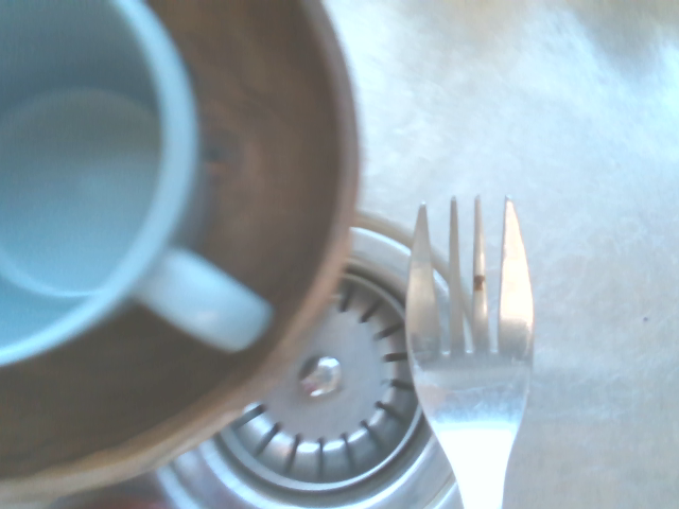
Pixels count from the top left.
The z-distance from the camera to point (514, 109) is 242 millimeters.
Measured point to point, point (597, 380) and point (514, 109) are 103 millimeters apart.
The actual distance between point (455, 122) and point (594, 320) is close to 89 millimeters.
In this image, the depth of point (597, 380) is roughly 232 millimeters.
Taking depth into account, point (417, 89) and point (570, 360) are 115 millimeters apart.
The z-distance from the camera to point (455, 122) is 244 millimeters.
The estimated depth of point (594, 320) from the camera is 233 millimeters.
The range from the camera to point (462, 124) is 244 millimeters.
